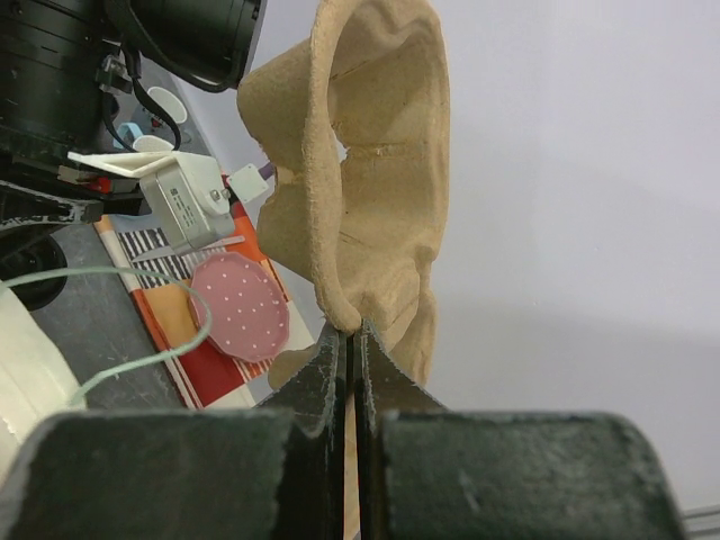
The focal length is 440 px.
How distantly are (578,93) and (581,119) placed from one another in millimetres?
35

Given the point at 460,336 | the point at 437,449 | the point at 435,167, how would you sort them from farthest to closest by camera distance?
the point at 460,336 > the point at 435,167 > the point at 437,449

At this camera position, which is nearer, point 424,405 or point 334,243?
point 424,405

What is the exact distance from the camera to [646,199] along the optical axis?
58.3cm

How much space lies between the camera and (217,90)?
0.774ft

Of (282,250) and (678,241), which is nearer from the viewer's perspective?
(282,250)

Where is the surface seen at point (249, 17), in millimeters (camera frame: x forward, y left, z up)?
(212, 53, 123)

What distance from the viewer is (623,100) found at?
22.72 inches

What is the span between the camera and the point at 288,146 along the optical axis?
133 millimetres

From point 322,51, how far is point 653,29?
64.1 centimetres

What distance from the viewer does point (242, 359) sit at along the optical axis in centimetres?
67.3

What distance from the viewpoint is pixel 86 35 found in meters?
0.210

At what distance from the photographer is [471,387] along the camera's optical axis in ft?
2.402

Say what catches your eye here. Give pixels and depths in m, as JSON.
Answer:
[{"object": "pink dotted plate", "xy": [239, 307], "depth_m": 0.725}, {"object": "brown pulp cup carrier", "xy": [371, 169], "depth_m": 0.185}]

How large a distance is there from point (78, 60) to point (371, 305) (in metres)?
0.191

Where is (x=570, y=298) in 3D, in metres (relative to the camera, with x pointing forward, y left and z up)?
(0.644, -0.314, -0.041)

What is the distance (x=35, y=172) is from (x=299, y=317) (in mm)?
650

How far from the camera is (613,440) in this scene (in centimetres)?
3.3
